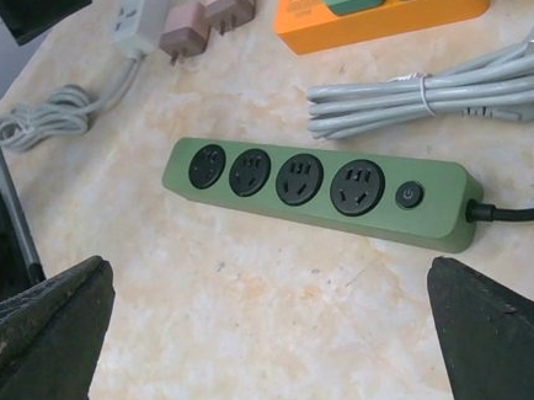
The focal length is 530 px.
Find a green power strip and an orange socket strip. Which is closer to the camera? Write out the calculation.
Green power strip: at (394, 198), depth ≈ 30.7 cm
Orange socket strip: at (315, 30), depth ≈ 39.8 cm
Comparison: 30.7 < 39.8
Closer: green power strip
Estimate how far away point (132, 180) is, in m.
0.51
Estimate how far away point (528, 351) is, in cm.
9.1
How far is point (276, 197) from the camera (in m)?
0.36
